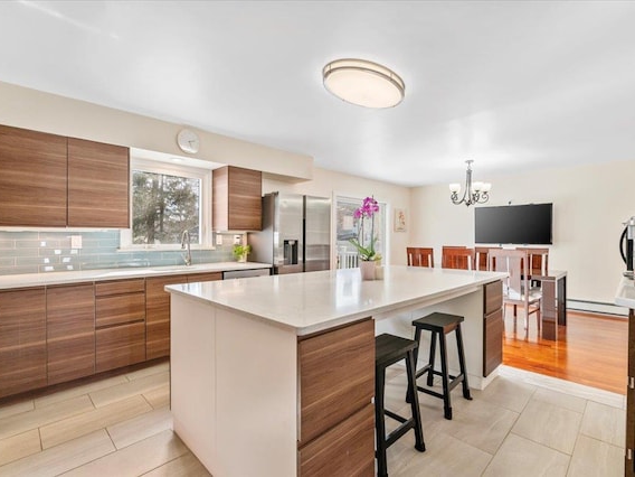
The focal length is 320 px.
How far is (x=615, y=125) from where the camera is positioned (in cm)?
340

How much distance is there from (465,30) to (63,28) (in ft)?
7.48

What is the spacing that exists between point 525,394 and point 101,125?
4111 millimetres

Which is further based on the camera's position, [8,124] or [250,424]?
[8,124]

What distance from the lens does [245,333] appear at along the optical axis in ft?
4.62

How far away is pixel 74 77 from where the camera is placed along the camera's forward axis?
2.30m

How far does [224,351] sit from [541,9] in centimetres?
231

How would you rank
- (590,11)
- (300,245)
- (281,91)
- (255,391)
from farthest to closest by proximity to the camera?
(300,245), (281,91), (590,11), (255,391)

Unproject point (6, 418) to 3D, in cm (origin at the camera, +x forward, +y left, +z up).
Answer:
(210, 208, -120)

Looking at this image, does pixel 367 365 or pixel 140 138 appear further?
pixel 140 138

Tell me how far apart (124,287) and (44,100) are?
1620 millimetres

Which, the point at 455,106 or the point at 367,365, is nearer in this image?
the point at 367,365

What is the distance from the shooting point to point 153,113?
298cm

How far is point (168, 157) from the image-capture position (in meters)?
3.36

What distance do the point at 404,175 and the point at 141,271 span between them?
4541 millimetres

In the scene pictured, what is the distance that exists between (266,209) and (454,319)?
8.35 feet

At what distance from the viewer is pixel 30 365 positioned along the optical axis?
230 centimetres

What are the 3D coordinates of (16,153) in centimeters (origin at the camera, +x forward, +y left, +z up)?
(241, 231, 65)

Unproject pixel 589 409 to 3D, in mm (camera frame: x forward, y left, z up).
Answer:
(2333, -1892, -1188)

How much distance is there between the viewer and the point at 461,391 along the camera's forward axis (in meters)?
2.56

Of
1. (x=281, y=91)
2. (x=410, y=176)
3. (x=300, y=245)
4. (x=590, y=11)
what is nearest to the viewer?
(x=590, y=11)

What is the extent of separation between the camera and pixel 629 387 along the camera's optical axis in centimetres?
145

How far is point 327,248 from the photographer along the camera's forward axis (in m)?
4.66
